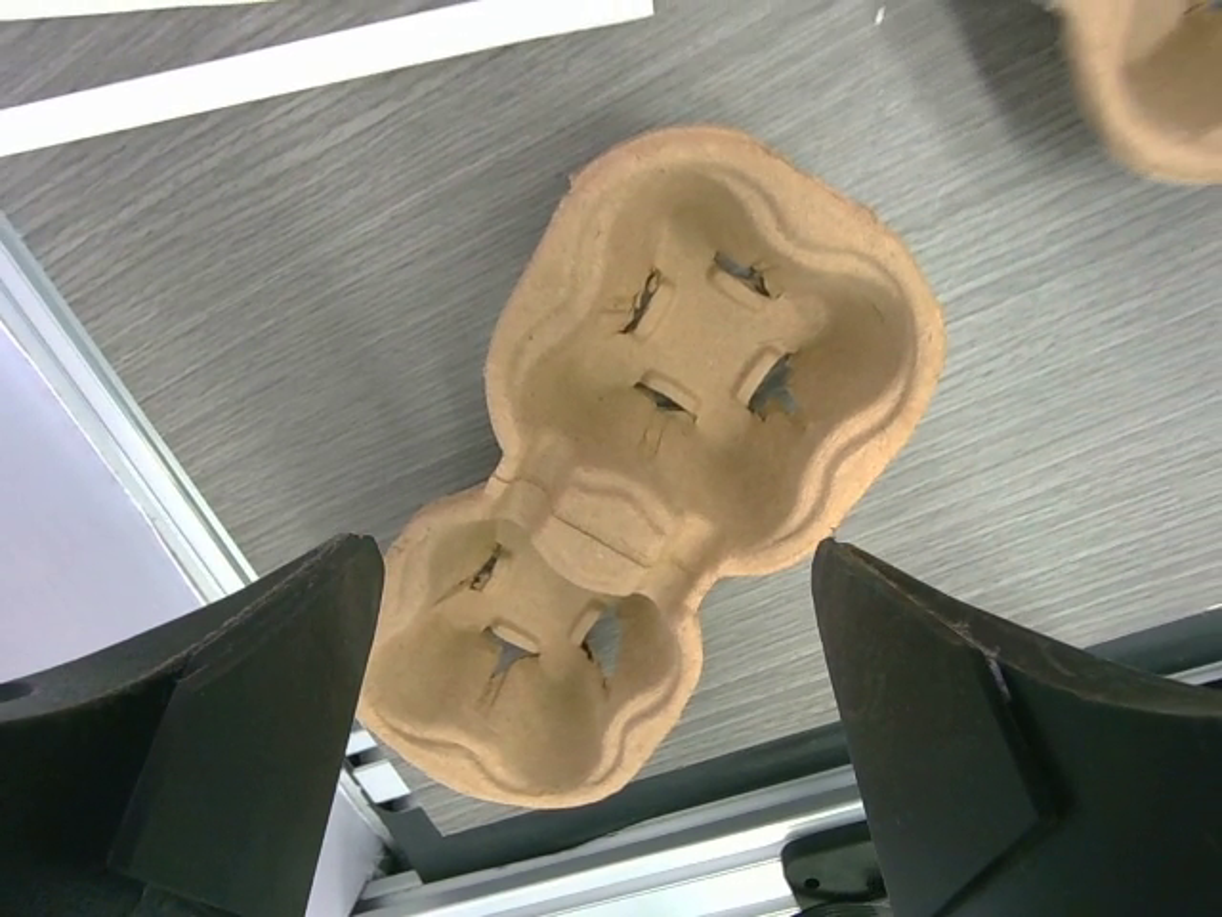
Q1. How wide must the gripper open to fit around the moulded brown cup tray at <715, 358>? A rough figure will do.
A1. roughly 9 cm

